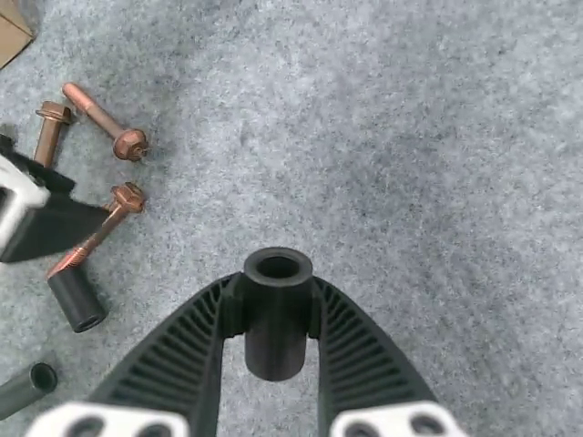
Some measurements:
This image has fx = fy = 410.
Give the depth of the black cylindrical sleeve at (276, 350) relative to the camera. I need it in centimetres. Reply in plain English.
From the viewpoint of this photo, the black cylindrical sleeve at (276, 350) is 12.4 centimetres away.

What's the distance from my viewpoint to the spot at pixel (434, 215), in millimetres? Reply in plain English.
Measured from the camera, the spot at pixel (434, 215) is 213 millimetres away.

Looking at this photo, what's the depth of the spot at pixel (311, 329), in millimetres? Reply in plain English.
From the viewpoint of this photo, the spot at pixel (311, 329) is 122 millimetres away.

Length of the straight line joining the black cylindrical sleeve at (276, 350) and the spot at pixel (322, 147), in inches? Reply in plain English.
From the black cylindrical sleeve at (276, 350) to the spot at pixel (322, 147) it is 5.3 inches.

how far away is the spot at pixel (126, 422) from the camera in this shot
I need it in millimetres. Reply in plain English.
The distance between the lens and the spot at pixel (126, 422) is 73 millimetres.

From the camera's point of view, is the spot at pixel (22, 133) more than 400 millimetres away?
no

